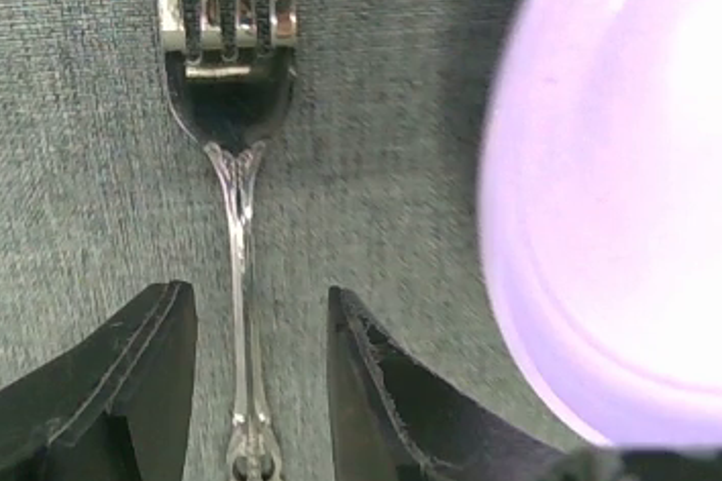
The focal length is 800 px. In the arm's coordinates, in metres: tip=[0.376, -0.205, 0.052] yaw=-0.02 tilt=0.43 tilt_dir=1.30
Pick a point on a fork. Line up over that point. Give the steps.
Fork: at (229, 202)
Going straight down, the gripper lands at: (247, 215)
Gap right in the image ≈ -0.004 m
Gap up in the image ≈ 0.004 m
Image right, in the arm's axes = (cos(yaw), sin(yaw)) = (cos(-0.02), sin(-0.02)) = (1.000, -0.020)
Image up, in the arm's axes = (-sin(yaw), cos(yaw)) = (0.020, 1.000)
Move = gap right · image right + gap up · image up = -0.004 · (1.000, -0.020) + 0.004 · (0.020, 1.000) = (-0.004, 0.004) m
Target = tip + move = (0.376, -0.205) + (-0.004, 0.004) = (0.372, -0.201) m
Distance to move = √((-0.004)² + 0.004²) = 0.006 m
Already lined up (within 0.02 m)? 0.006 < 0.02, so yes
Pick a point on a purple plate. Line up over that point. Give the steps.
Purple plate: at (720, 121)
Going straight down, the gripper lands at: (247, 215)
Gap right in the image ≈ 0.105 m
Gap up in the image ≈ 0.020 m
Image right, in the arm's axes = (cos(yaw), sin(yaw)) = (cos(-0.02), sin(-0.02)) = (1.000, -0.020)
Image up, in the arm's axes = (-sin(yaw), cos(yaw)) = (0.020, 1.000)
Move = gap right · image right + gap up · image up = 0.105 · (1.000, -0.020) + 0.020 · (0.020, 1.000) = (0.105, 0.018) m
Target = tip + move = (0.376, -0.205) + (0.105, 0.018) = (0.481, -0.187) m
Distance to move = √(0.105² + 0.018²) = 0.107 m
Already lined up (within 0.02 m)? 0.107 ≥ 0.02, so no
